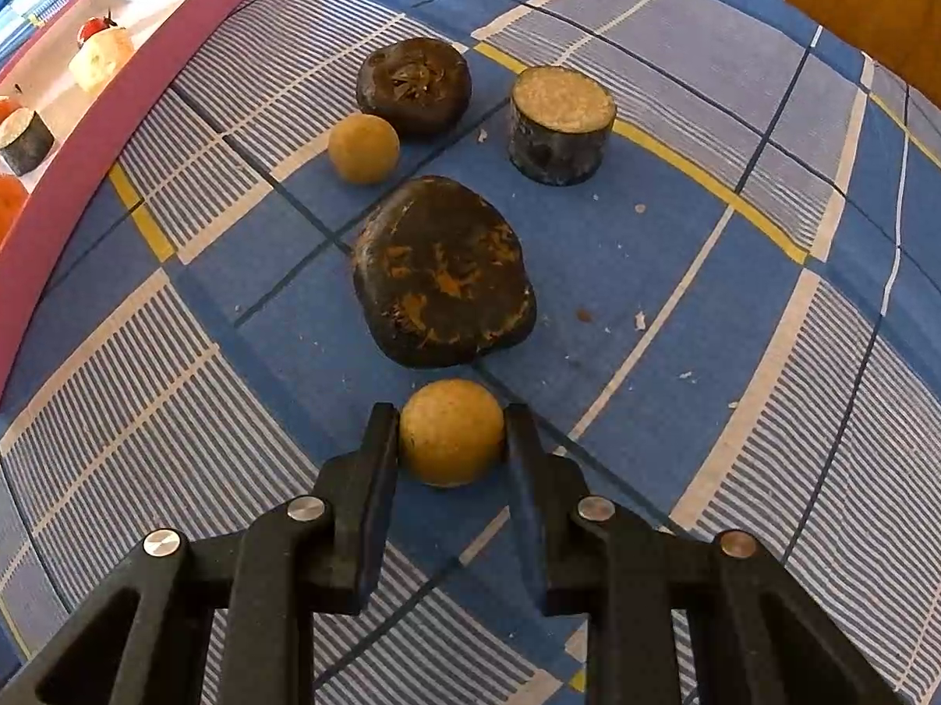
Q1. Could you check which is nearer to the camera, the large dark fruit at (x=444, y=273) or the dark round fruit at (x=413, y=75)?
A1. I'd say the large dark fruit.

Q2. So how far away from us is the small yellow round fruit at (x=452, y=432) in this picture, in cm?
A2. Somewhere near 10.5 cm.

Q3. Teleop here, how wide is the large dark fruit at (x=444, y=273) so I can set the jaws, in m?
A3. It measures about 0.044 m.

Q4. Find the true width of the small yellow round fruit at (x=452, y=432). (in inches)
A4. I'd estimate 1.0 in.

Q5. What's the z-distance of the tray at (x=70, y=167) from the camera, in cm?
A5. Close to 14.4 cm.

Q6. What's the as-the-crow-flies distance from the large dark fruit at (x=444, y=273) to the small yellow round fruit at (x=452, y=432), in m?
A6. Looks like 0.038 m.

